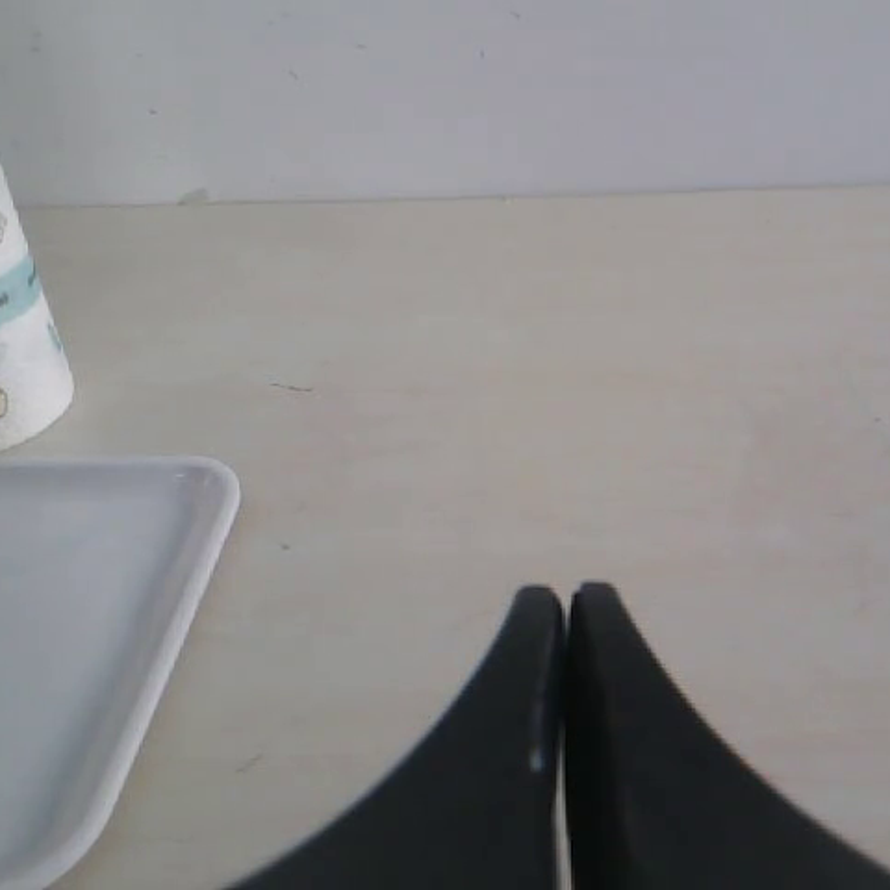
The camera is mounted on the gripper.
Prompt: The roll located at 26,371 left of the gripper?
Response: yes

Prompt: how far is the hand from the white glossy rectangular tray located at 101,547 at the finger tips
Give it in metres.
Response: approximately 0.31 metres

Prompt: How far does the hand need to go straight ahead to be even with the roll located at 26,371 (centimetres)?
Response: approximately 30 centimetres

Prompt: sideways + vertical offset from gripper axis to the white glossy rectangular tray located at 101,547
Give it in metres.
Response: 0.18 metres to the left and 0.11 metres down

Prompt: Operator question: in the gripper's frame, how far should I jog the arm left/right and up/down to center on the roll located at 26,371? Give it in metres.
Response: 0.24 metres to the left and 0.06 metres down

